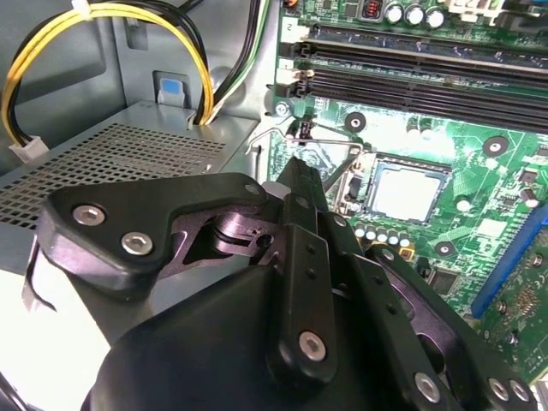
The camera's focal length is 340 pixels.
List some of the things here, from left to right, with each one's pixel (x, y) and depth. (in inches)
yellow and black cable: [56, 26], 5.0 in
perforated metal box: [145, 139], 7.3 in
green motherboard: [447, 114], 6.8 in
green expansion card: [515, 324], 7.5 in

